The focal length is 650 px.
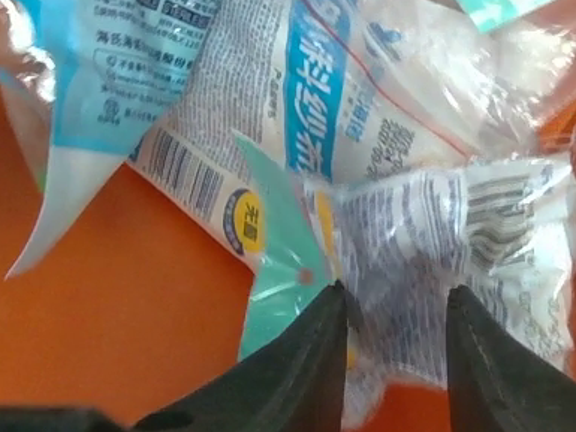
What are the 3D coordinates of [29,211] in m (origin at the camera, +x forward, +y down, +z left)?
(0.164, -0.001, 0.059)

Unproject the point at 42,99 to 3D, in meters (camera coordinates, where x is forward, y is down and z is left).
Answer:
(0.143, -0.024, 0.049)

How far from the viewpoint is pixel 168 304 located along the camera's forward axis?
0.583ft

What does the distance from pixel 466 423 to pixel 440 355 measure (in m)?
0.051

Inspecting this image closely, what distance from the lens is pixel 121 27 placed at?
0.146 meters

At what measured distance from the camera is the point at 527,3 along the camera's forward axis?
0.119 metres

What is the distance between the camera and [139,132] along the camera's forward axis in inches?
6.04

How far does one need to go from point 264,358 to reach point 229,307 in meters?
0.088

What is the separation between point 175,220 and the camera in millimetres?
199

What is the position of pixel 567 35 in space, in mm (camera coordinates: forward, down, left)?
(118, -35, -54)

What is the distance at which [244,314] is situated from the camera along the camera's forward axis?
0.187 meters

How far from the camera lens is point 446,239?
133mm

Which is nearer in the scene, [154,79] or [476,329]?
[476,329]

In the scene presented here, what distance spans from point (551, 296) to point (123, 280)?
4.20 inches

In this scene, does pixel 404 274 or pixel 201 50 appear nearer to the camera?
pixel 404 274

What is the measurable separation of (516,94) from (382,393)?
0.076 metres

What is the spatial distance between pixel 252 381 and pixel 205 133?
96 mm

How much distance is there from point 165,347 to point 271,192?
0.046m

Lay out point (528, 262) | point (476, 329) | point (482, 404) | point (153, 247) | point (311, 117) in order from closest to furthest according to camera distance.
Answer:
1. point (482, 404)
2. point (476, 329)
3. point (528, 262)
4. point (311, 117)
5. point (153, 247)

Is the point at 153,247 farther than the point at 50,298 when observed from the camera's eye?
Yes

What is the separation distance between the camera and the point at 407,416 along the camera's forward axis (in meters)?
0.165

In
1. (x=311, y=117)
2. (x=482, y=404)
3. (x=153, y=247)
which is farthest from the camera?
(x=153, y=247)

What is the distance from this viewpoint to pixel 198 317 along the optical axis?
0.179 meters
